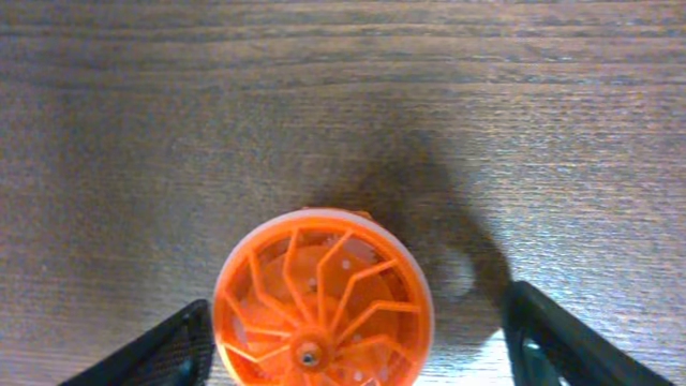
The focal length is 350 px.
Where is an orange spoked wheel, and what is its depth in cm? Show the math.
Pixel: (323, 317)
Opposite edges: (214, 297), (430, 297)
Size in pixels = 430 - 214 = 216 px
Actual size ≈ 5.3 cm
Distance from the camera = focal length * actual size / size in pixels = 350 * 5.3 / 216 = 8.6 cm
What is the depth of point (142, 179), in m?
0.11
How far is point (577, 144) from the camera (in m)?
0.10
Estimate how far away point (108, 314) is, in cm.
10.9
